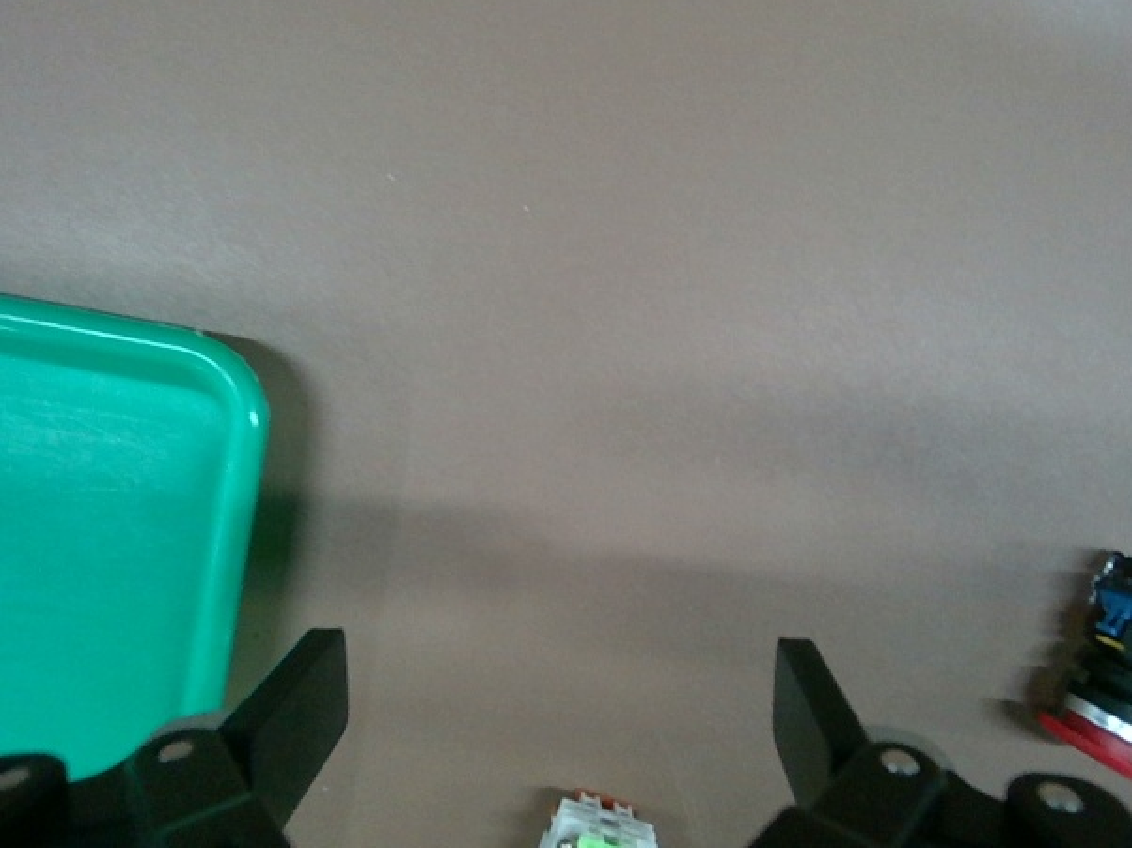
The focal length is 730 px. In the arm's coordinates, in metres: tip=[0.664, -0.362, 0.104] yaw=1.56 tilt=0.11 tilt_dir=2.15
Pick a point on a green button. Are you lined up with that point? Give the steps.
Green button: pixel (598, 822)
Going straight down, the gripper lands at: (553, 566)
Error right in the picture ≈ 0.014 m
Error up in the picture ≈ -0.093 m
Picture right, in the arm's axes = (cos(yaw), sin(yaw)) = (cos(1.56), sin(1.56)) = (0.011, 1.000)
Picture up, in the arm's axes = (-sin(yaw), cos(yaw)) = (-1.000, 0.011)
Move = error right * picture right + error up * picture up = 0.014 * (0.011, 1.000) + (-0.093) * (-1.000, 0.011) = (0.093, 0.013) m
Goal = tip + move = (0.664, -0.362) + (0.093, 0.013) = (0.757, -0.349) m
Distance to move = sqrt(0.093^2 + 0.013^2) = 0.094 m
Lined up (within 0.02 m)? 0.094 >= 0.02, so no
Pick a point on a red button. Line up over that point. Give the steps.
Red button: pixel (1129, 668)
Going straight down, the gripper lands at: (553, 566)
Error right in the picture ≈ 0.212 m
Error up in the picture ≈ -0.043 m
Picture right, in the arm's axes = (cos(yaw), sin(yaw)) = (cos(1.56), sin(1.56)) = (0.011, 1.000)
Picture up, in the arm's axes = (-sin(yaw), cos(yaw)) = (-1.000, 0.011)
Move = error right * picture right + error up * picture up = 0.212 * (0.011, 1.000) + (-0.043) * (-1.000, 0.011) = (0.045, 0.212) m
Goal = tip + move = (0.664, -0.362) + (0.045, 0.212) = (0.709, -0.150) m
Distance to move = sqrt(0.045^2 + 0.212^2) = 0.217 m
Lined up to begin with (within 0.02 m)? 0.217 >= 0.02, so no
